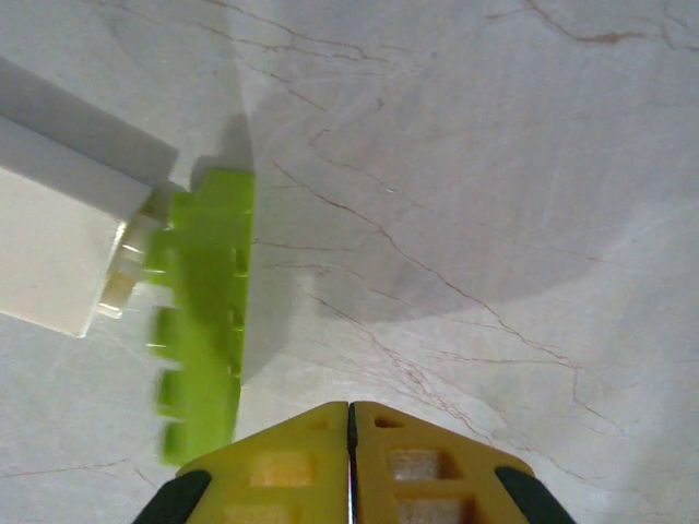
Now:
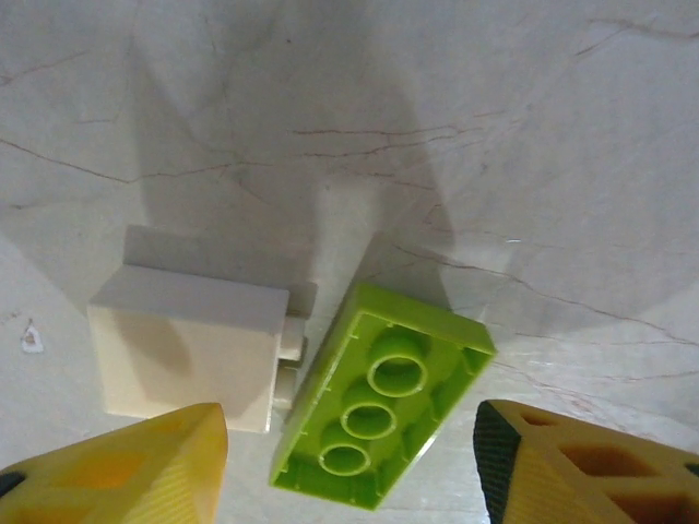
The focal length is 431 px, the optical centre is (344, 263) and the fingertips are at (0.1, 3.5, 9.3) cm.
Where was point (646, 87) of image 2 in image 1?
[534, 74]
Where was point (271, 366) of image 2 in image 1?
[105, 261]
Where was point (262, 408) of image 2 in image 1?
[81, 308]
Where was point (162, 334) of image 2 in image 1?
out of view
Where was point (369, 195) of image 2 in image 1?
[259, 97]
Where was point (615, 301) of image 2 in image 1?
[464, 277]
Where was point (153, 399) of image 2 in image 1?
out of view
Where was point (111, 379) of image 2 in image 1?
out of view
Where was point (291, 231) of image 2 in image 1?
[162, 110]
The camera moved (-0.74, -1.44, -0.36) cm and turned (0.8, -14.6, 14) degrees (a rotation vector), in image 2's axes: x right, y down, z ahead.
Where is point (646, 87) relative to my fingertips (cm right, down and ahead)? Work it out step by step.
In image 1: (534, 74)
Lens distortion: small
Corrected for the turn = (534, 74) rotated by (-0.8, 14.6, -14) degrees = (619, -6)
Parallax in y = -6 - 87 = -93 px
Pixels from centre = -6 - 263 = -269 px
Depth = (focal length × move down - pixels from centre × move ahead) / parallax = (431 × (-1.44) - (-269) × (-0.36)) / (-93) = (-620.64 - 96.84) / (-93) = -717.48 / (-93) = 7.7 cm
Right of the camera = (x - centre x) × depth / focal length = (646 - 344) × 7.7 / 431 = 5.4 cm
Down from the camera = (y - centre y) × depth / focal length = (87 - 263) × 7.7 / 431 = -3.1 cm
Offset = (right, down, depth) - fingertips = (5.4, -3.1, 7.7) - (0.1, 3.5, 9.3) = (5.3, -6.6, -1.6) cm
Between the fingers? no
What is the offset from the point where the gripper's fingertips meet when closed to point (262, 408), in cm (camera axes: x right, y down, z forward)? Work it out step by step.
In image 1: (81, 308)
Lens distortion: small
Corrected for the turn = (81, 308) rotated by (-0.8, 14.6, -14) degrees = (229, 352)
Parallax in y = 352 - 408 = -56 px
Pixels from centre = 352 - 263 = 89 px
Depth = (focal length × move down - pixels from centre × move ahead) / parallax = (431 × (-1.44) - 89 × (-0.36)) / (-56) = (-620.64 - (-32.04)) / (-56) = -588.6 / (-56) = 10.5 cm
Right of the camera = (x - centre x) × depth / focal length = (262 - 344) × 10.5 / 431 = -2.0 cm
Down from the camera = (y - centre y) × depth / focal length = (408 - 263) × 10.5 / 431 = 3.5 cm
Offset = (right, down, depth) - fingertips = (-2.0, 3.5, 10.5) - (0.1, 3.5, 9.3) = (-2.1, 0.0, 1.2) cm
Between the fingers? maybe
